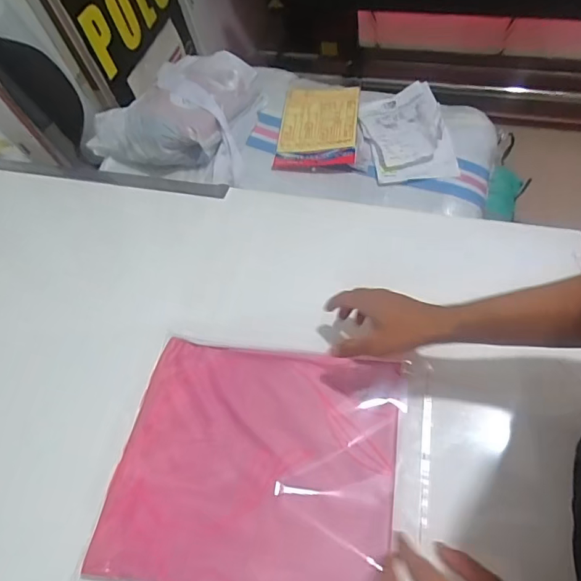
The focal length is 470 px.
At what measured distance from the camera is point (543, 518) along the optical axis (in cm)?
50.4

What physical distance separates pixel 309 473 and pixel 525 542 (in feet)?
0.782

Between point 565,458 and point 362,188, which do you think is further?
point 362,188

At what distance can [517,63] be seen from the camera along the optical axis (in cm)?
161.3

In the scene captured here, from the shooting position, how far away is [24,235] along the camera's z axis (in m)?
0.913

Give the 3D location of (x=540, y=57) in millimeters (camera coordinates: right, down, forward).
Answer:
(919, -855, 1567)

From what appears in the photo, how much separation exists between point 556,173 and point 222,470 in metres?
1.804

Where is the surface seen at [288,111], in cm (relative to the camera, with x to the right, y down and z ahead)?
(-0.2, -39.6, 100.3)

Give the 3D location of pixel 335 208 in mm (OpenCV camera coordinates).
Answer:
(77, -140, 780)

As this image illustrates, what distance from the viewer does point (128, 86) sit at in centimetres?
161.8

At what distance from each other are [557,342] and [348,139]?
603 mm

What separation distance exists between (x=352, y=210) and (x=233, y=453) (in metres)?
0.411

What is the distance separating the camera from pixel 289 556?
20.54 inches

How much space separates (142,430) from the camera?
23.77 inches

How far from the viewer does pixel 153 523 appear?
55.3 cm

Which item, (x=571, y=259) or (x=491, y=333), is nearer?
(x=491, y=333)

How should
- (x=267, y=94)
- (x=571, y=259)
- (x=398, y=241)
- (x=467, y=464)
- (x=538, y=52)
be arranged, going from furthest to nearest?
(x=538, y=52) → (x=267, y=94) → (x=398, y=241) → (x=571, y=259) → (x=467, y=464)

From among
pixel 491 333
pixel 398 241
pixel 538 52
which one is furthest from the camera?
pixel 538 52

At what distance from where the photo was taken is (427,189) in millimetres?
852

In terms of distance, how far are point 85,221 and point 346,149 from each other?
505mm

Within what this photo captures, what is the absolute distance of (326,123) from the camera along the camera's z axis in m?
0.974

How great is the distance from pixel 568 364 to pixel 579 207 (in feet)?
4.957

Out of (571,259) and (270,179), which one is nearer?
(571,259)
